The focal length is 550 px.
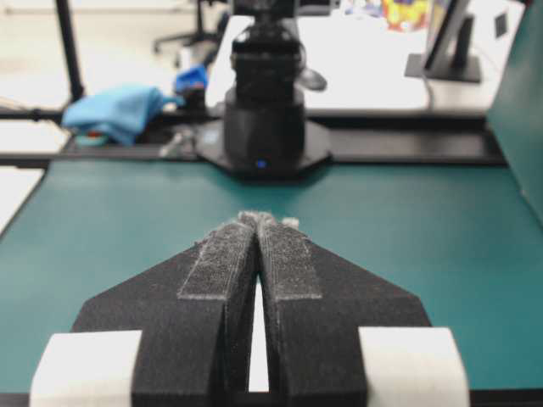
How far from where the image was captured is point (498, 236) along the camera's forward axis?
2.210ft

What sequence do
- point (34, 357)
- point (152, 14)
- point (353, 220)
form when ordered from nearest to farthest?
point (34, 357), point (353, 220), point (152, 14)

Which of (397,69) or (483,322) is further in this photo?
(397,69)

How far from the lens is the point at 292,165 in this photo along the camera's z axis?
76.1 cm

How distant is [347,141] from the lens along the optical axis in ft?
2.927

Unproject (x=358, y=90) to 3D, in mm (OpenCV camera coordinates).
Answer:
(189, -253, 1152)

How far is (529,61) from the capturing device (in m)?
0.798

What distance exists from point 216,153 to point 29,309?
1.116ft

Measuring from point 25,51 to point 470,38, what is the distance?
2.780 m

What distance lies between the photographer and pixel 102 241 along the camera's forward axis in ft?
2.110

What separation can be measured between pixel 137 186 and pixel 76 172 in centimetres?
10.0

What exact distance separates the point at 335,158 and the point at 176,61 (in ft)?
7.631

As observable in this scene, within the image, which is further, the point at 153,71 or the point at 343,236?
the point at 153,71

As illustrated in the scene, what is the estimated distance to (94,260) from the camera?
613 millimetres

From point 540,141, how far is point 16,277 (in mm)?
667

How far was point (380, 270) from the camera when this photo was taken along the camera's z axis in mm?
611

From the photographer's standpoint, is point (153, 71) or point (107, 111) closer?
point (107, 111)

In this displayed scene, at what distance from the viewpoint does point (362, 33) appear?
1551 millimetres

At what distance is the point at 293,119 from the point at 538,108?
1.093ft

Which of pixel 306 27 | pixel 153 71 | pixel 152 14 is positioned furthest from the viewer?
pixel 152 14

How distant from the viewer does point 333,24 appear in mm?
1638

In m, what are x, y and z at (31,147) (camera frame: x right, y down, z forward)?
(-0.345, -0.094, 0.804)

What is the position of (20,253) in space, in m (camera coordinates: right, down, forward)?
(-0.278, 0.048, 0.620)
